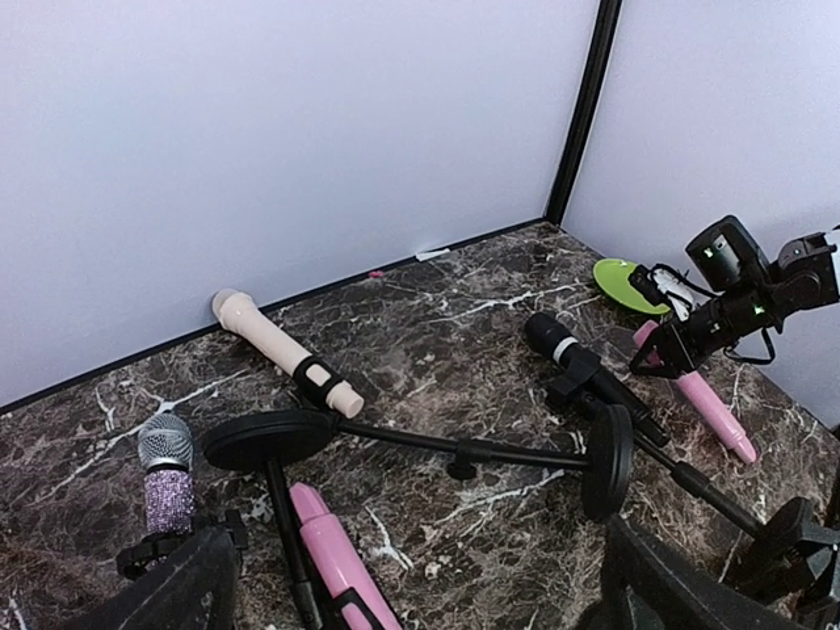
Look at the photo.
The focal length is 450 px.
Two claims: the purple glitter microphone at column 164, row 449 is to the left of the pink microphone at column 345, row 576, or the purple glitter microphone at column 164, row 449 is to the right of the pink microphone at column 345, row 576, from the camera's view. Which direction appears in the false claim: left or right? Right.
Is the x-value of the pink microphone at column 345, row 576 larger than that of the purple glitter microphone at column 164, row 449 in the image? Yes.
